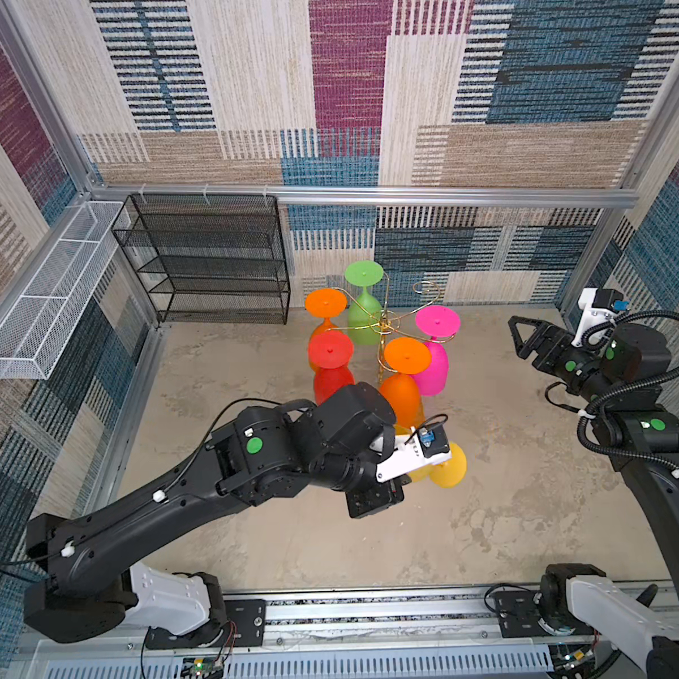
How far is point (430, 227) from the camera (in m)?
1.080
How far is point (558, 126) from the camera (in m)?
0.887
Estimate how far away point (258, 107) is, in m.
0.837
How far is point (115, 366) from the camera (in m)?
1.075
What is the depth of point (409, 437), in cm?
48.8
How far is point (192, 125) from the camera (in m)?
0.862
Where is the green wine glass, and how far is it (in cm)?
(364, 328), 77.3 cm
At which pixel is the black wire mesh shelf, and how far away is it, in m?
(203, 258), 1.127 m
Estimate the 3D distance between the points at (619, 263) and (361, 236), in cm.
62.7
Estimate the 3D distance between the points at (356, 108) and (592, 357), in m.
0.630
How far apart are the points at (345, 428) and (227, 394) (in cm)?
71.7
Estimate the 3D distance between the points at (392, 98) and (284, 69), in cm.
20.9
